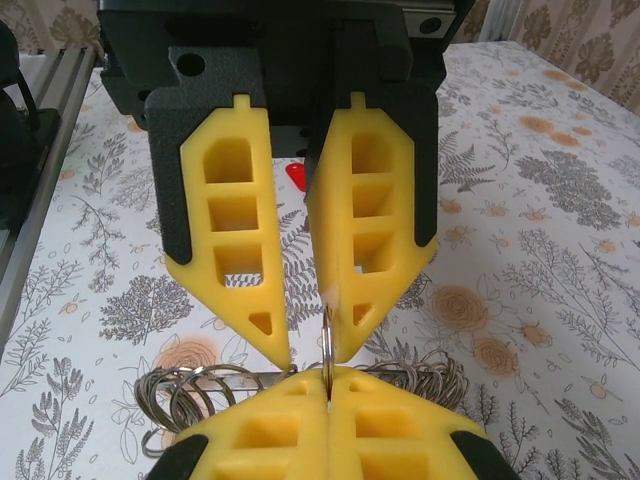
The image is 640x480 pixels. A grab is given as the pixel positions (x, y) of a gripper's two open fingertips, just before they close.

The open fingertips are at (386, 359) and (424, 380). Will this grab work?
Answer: No

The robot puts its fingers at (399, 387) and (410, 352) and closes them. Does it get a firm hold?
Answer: Yes

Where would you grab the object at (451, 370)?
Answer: [[405, 336], [438, 405]]

